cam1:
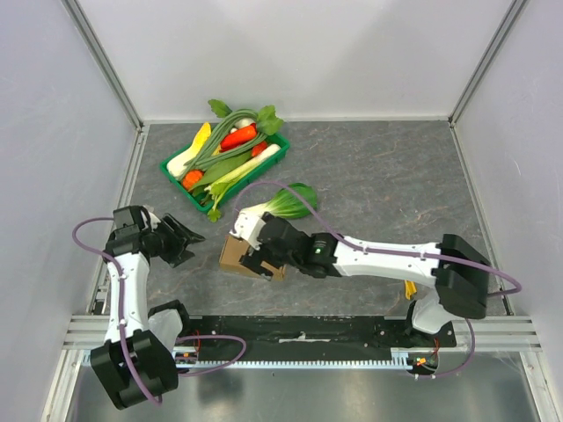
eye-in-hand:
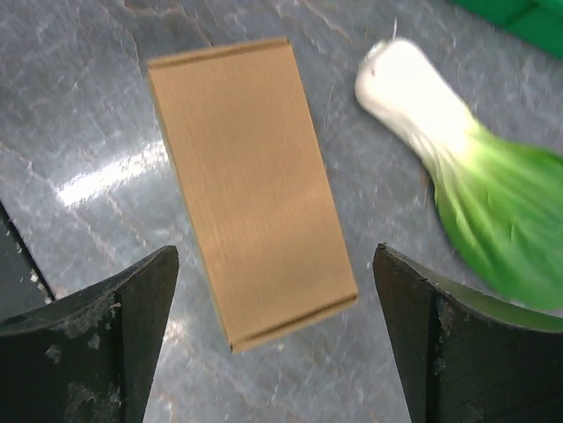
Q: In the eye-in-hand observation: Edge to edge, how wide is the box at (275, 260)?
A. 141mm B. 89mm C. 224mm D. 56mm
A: B. 89mm
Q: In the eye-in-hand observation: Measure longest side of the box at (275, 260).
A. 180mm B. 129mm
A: A. 180mm
